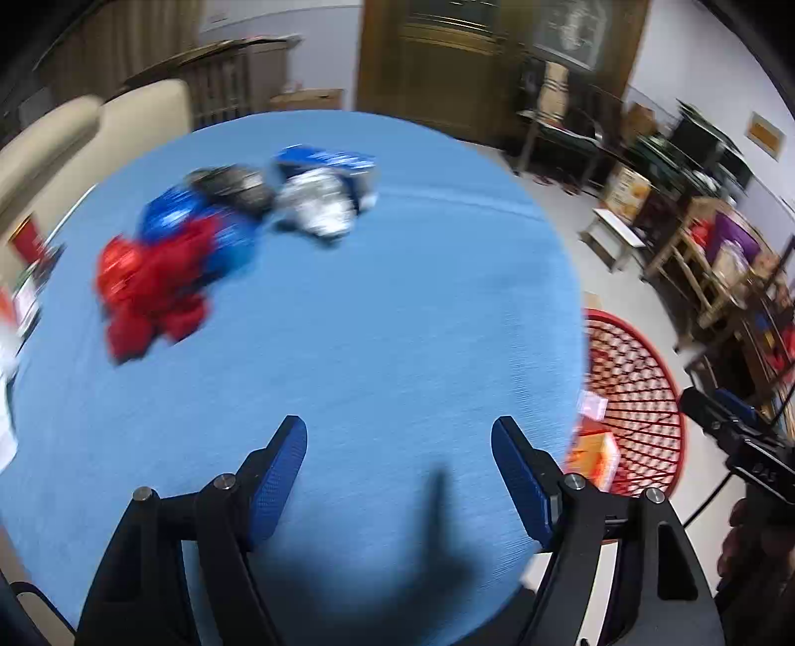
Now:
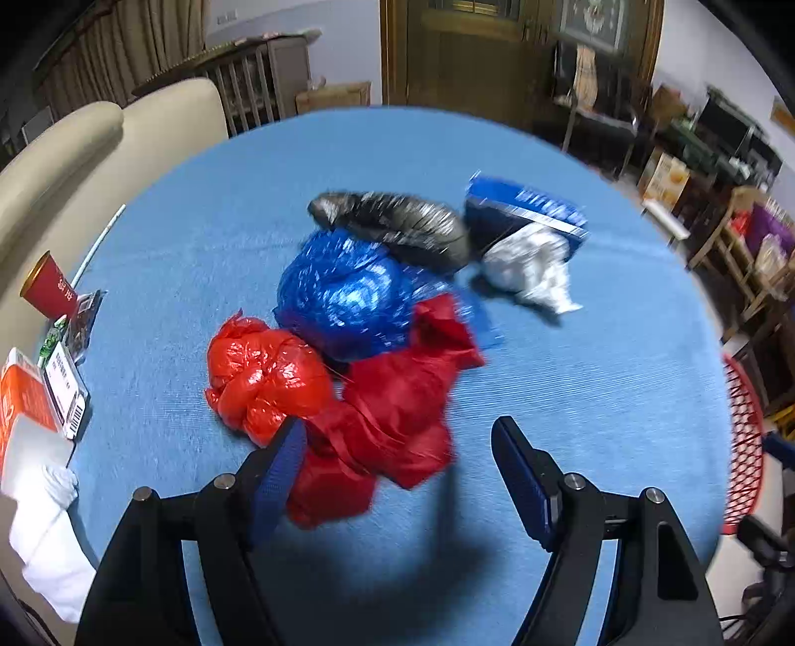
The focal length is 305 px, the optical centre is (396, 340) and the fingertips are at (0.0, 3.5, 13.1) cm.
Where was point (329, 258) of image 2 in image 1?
[164, 199]
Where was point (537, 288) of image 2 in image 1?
[314, 220]
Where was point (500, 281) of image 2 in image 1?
[285, 217]
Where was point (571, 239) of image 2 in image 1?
[347, 179]
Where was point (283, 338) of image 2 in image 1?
[132, 248]
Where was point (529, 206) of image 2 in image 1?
[317, 160]
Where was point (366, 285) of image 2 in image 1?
[174, 212]
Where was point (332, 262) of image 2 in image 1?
[164, 202]
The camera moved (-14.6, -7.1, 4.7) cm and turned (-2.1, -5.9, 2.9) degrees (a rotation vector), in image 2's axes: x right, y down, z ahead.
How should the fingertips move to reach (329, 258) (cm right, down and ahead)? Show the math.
Match in image 1: (164, 199)
Lens distortion: too large to triangulate
Depth by eye ≈ 14.1 cm
Right of the camera ≈ -3.2 cm
Down from the camera ≈ -4.0 cm
From the fingertips = (right, down, depth) - fingertips = (-3.2, -4.0, 14.1) - (0.0, 3.5, 13.1) = (-3.2, -7.5, 1.0) cm
Between the fingers? no
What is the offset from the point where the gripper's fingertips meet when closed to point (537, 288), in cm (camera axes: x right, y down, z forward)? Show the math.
Match in image 1: (314, 220)
Lens distortion: too large to triangulate
Depth by eye ≈ 18.7 cm
Right of the camera ≈ 9.5 cm
Down from the camera ≈ -3.5 cm
From the fingertips = (right, down, depth) - fingertips = (9.5, -3.5, 18.7) - (0.0, 3.5, 13.1) = (9.5, -7.0, 5.6) cm
Between the fingers? no
